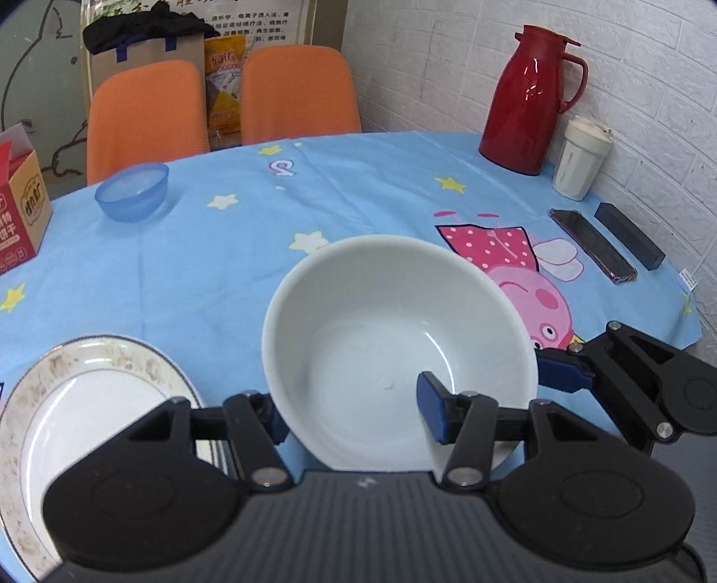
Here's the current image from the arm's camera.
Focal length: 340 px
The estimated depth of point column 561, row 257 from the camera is 352 mm.
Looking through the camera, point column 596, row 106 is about 434 mm away.
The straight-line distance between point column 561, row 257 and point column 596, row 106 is 366 mm.
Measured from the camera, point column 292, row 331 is 126 mm away.
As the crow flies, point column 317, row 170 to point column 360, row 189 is 77 mm.
